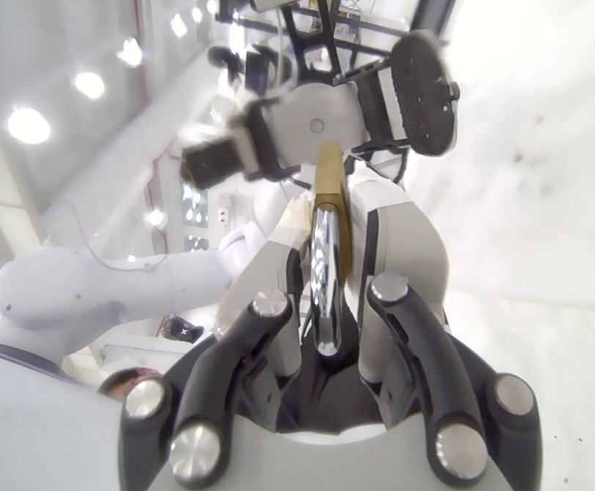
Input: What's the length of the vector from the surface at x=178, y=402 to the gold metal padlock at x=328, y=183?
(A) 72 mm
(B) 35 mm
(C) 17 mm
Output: (A) 72 mm
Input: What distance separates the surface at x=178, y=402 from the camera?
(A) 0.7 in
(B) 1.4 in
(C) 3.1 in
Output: (C) 3.1 in
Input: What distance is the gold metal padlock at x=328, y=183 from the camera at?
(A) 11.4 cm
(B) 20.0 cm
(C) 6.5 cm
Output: (A) 11.4 cm
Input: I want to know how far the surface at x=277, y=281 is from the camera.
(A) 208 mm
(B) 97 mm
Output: (B) 97 mm
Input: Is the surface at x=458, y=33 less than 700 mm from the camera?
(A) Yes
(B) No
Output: (A) Yes
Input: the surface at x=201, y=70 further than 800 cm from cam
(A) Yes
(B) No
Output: (B) No
